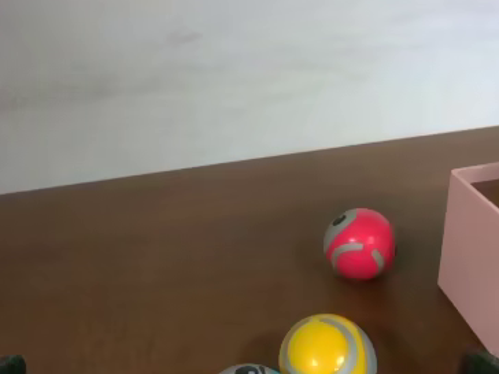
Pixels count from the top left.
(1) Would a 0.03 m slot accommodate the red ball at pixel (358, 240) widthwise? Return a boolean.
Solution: False
